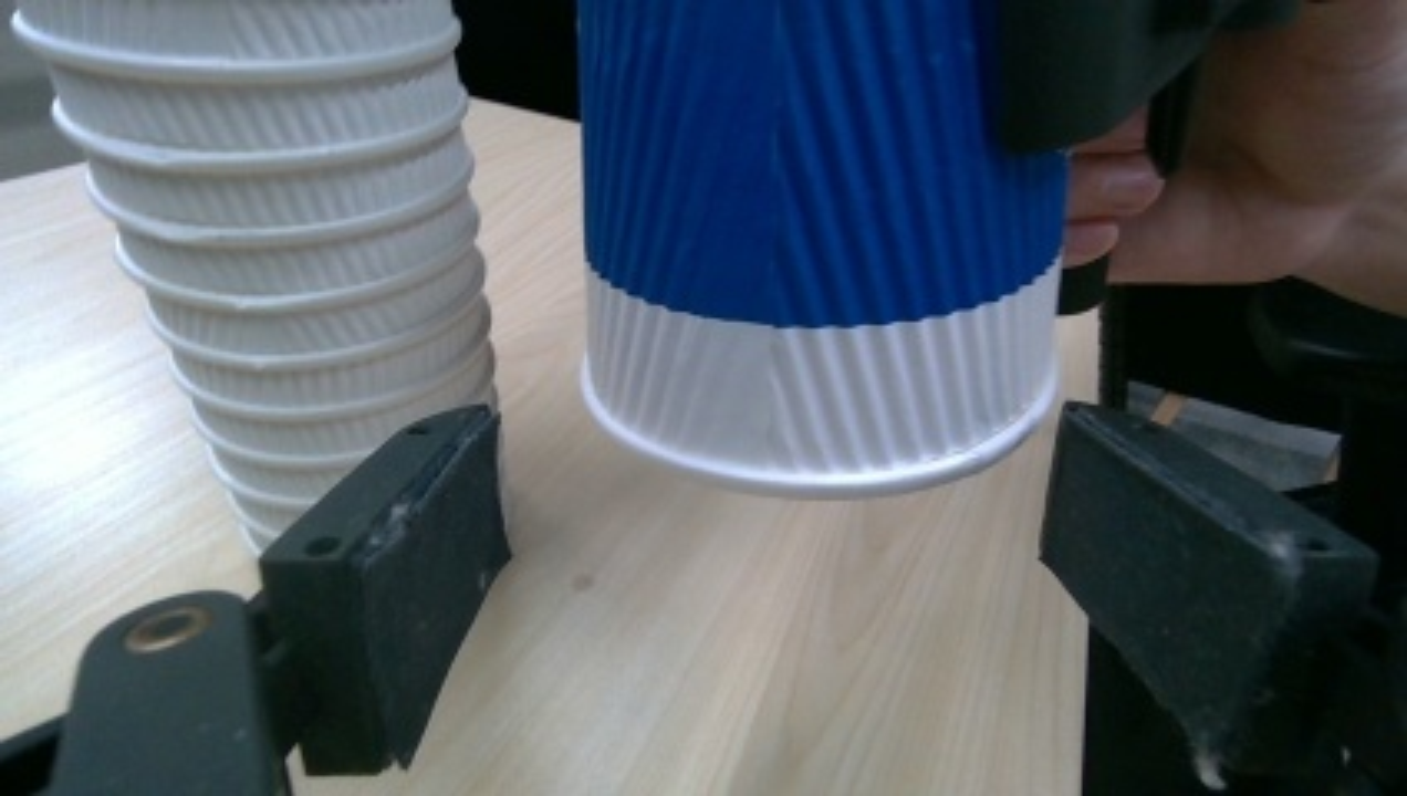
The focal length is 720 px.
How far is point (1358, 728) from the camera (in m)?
0.060
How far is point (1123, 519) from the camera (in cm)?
8.1
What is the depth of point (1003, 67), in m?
0.078
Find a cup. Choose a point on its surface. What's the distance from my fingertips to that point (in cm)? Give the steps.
Where the fingertips would meet: at (765, 446), depth ≈ 11.4 cm
Cup: at (824, 223), depth ≈ 8.4 cm
Forward = object depth − fingertip depth = 8.4 − 11.4 = -3.0 cm
Right of the fingertips ≈ 0.5 cm
Down from the fingertips ≈ -2.8 cm
Total distance = √(forward² + right² + down²) = √((-3.0)² + 0.5² + (-2.8)²) = 4.1 cm
